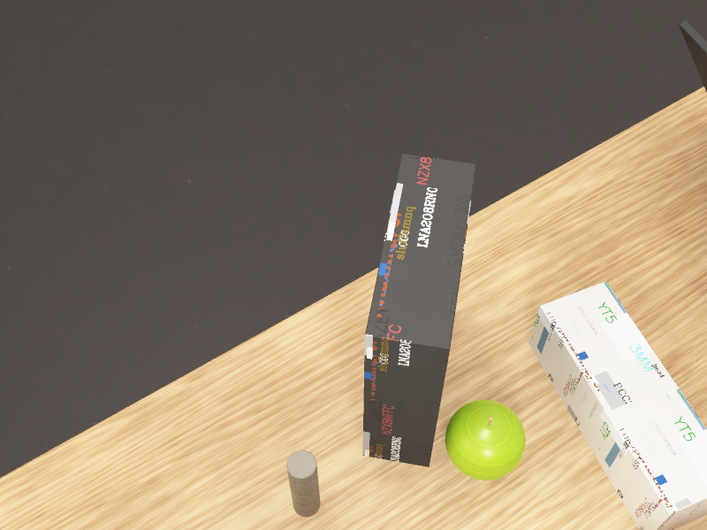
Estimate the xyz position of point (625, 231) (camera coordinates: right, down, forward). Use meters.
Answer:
(0.277, -0.034, 0.922)

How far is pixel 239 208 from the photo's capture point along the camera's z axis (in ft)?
5.966

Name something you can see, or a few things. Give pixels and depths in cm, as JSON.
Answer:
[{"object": "cylinder", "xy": [304, 482], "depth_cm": 69.1}]

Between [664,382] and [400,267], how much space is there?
266mm

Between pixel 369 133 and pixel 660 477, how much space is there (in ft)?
4.335

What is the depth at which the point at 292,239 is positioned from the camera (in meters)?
1.775

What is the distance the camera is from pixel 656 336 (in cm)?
85.3

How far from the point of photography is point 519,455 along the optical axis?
742 millimetres

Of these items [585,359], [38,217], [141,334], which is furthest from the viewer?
[38,217]

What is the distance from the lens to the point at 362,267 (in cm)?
173.8

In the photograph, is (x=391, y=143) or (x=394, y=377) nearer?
(x=394, y=377)

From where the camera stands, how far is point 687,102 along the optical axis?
102.5 centimetres

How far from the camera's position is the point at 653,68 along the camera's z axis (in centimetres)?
204.2

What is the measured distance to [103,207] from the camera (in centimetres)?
182.2

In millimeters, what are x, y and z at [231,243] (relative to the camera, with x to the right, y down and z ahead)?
(-237, -42, 1771)

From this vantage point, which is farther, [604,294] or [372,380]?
[604,294]

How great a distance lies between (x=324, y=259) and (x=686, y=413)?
42.26 inches

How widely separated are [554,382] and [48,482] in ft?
1.483
